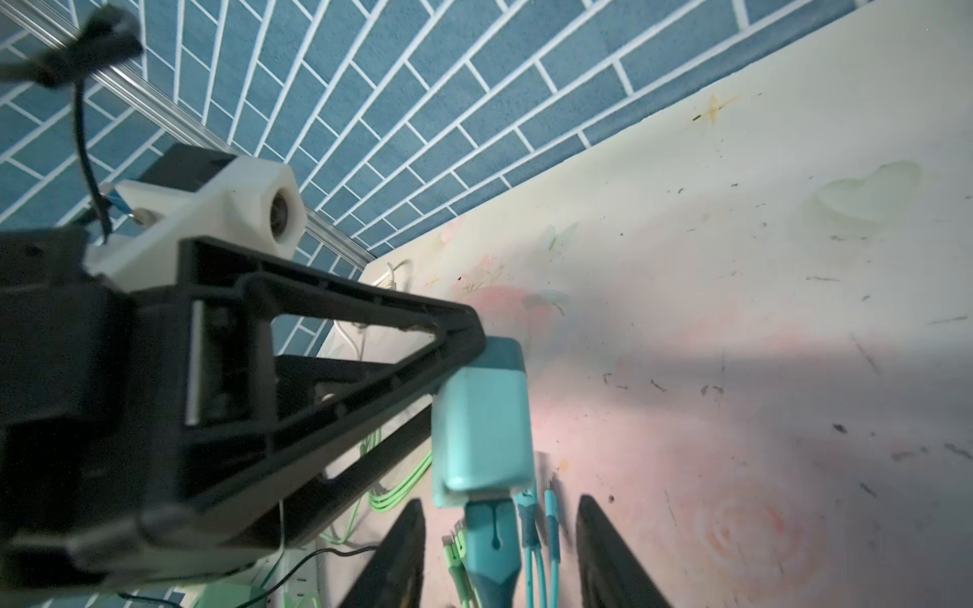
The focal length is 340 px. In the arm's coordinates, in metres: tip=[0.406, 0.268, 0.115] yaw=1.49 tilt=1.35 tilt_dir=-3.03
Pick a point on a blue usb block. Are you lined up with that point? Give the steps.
Blue usb block: at (481, 412)
Where the gripper would land, going straight down: (491, 513)
Offset right in the picture ~ 0.006 m (measured in the arm's xy plane; from this camera angle, the point appears left of the landing spot)
Offset up in the picture ~ 0.022 m
Picture right, in the arm's axes = (cos(yaw), sin(yaw)) = (cos(1.49), sin(1.49)) = (0.081, 0.997)
Picture up, in the arm's axes = (-sin(yaw), cos(yaw)) = (-0.997, 0.081)
Move = offset right * picture right + offset up * picture up = 0.006 * (0.081, 0.997) + 0.022 * (-0.997, 0.081) = (-0.021, 0.008) m
New position = tip + move = (0.406, 0.268) + (-0.021, 0.008) = (0.385, 0.276) m
Distance to move = sqrt((-0.021)**2 + 0.008**2) = 0.022 m
Lined up (within 0.02 m)? 0.022 >= 0.02, so no
